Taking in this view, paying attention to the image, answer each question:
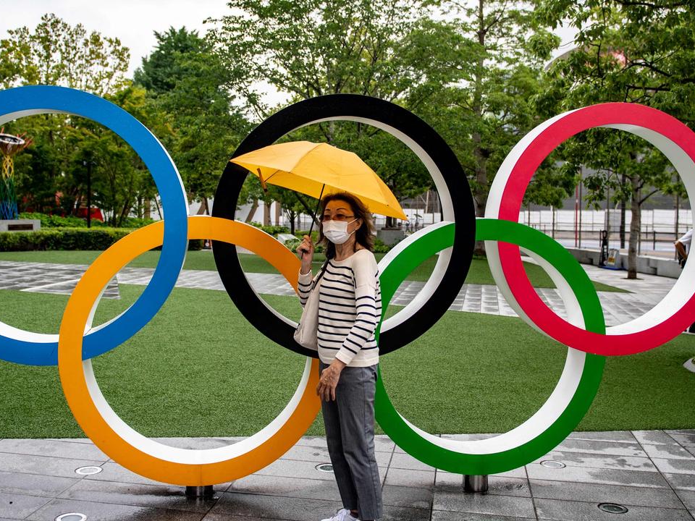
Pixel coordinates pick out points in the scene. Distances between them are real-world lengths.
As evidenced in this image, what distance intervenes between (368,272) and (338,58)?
678 inches

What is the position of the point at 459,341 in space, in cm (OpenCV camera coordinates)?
(181, 132, 1072)

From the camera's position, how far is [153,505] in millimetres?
4606

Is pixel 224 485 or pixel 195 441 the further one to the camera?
pixel 195 441

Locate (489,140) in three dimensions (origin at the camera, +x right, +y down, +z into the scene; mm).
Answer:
(5341, -4532, 24869)

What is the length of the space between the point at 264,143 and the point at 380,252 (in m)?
21.9

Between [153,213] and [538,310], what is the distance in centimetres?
5392

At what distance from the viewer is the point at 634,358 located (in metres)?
9.87

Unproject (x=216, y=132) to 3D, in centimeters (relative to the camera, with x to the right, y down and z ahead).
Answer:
(-413, -404, 2057)

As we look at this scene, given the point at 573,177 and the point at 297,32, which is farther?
the point at 297,32

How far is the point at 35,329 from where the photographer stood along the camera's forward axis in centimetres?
1078

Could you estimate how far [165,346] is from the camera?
9.86 metres

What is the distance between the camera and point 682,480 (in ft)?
17.3

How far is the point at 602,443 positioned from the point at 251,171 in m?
4.21

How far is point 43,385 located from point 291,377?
2.92 meters

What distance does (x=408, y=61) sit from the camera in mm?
20260

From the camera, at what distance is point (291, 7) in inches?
776

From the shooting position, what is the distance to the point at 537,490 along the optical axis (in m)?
5.02

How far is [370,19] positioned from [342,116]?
666 inches

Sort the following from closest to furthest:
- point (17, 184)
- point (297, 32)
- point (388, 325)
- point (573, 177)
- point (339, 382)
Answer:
point (339, 382), point (388, 325), point (573, 177), point (297, 32), point (17, 184)

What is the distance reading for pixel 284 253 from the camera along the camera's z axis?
15.8 ft

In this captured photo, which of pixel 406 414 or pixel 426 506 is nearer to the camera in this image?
pixel 426 506

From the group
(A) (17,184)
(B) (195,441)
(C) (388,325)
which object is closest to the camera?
(C) (388,325)
